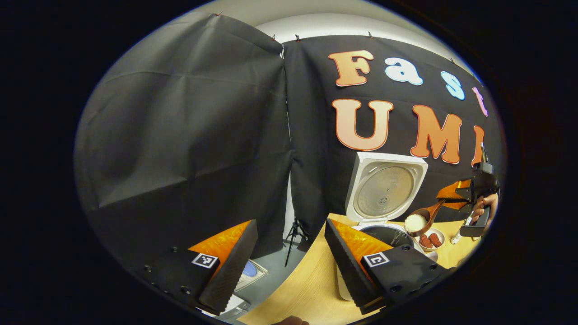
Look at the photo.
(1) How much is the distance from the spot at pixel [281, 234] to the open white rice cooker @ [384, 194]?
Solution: The estimated distance from the open white rice cooker @ [384, 194] to the spot at pixel [281, 234] is 1047 millimeters.
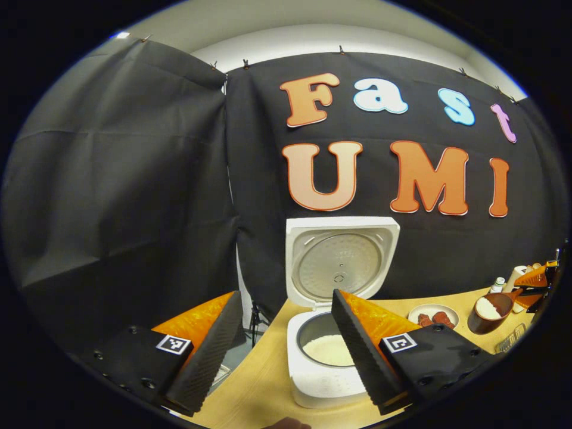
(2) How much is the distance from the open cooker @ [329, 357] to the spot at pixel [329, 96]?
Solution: The estimated distance from the spot at pixel [329, 96] to the open cooker @ [329, 357] is 1059 millimeters.
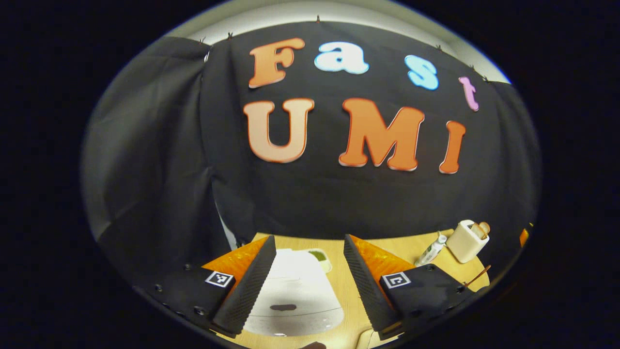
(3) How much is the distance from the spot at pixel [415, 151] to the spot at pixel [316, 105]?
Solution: The estimated distance from the spot at pixel [316, 105] to the spot at pixel [415, 151] is 482 millimeters.
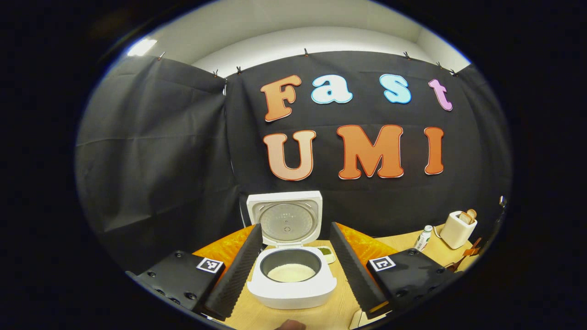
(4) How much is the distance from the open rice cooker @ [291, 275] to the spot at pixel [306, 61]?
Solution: The estimated distance from the spot at pixel [306, 61] to the open rice cooker @ [291, 275] is 1345 millimeters.
